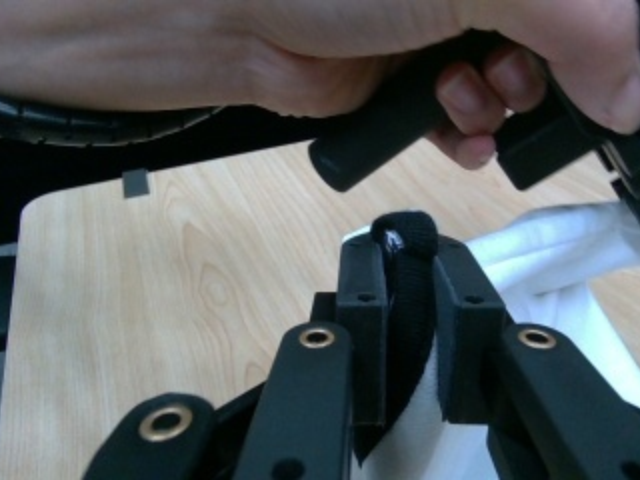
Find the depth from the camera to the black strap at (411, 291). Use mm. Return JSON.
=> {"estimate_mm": 91}
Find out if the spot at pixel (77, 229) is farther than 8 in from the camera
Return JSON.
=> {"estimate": true}
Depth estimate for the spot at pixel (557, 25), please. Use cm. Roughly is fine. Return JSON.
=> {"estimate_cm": 10}
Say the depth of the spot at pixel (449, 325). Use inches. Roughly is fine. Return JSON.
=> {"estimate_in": 3}
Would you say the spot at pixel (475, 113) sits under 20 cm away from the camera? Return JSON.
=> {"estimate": true}
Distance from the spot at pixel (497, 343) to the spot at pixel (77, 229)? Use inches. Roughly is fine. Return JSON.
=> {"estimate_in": 15}
